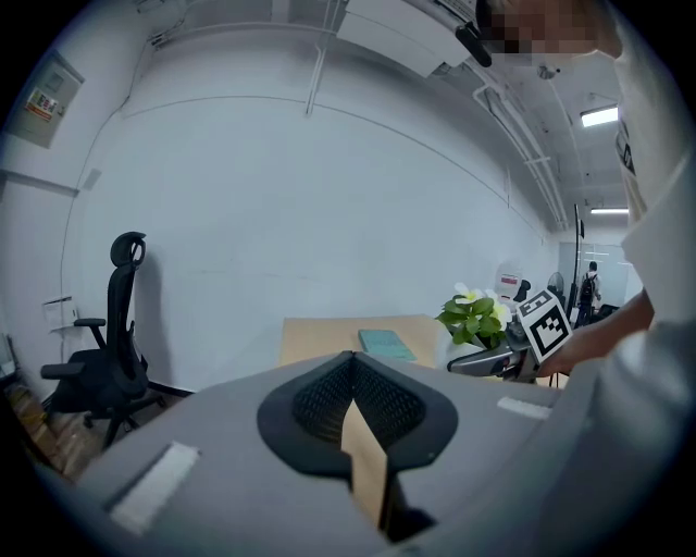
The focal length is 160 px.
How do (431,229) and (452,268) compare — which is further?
(452,268)

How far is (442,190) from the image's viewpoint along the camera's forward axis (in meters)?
1.158

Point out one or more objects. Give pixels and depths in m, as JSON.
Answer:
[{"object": "potted plant", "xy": [474, 319], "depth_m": 0.206}]

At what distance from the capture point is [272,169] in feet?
2.507

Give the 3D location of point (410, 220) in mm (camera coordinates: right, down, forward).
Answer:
(418, -397, 1082)

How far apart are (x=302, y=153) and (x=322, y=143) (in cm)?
14.6

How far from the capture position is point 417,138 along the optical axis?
103.1cm

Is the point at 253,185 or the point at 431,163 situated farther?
the point at 431,163

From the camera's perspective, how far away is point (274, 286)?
2.810ft

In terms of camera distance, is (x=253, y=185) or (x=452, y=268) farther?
(x=452, y=268)

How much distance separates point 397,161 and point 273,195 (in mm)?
860

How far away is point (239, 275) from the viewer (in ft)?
2.587

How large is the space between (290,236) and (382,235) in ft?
1.825

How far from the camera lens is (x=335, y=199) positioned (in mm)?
901

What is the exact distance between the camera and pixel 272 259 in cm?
83.6

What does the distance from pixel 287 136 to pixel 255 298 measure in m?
0.960

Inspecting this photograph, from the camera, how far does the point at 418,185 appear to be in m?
1.074

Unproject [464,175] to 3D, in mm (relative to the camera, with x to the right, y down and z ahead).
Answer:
(1094, -973, 1245)
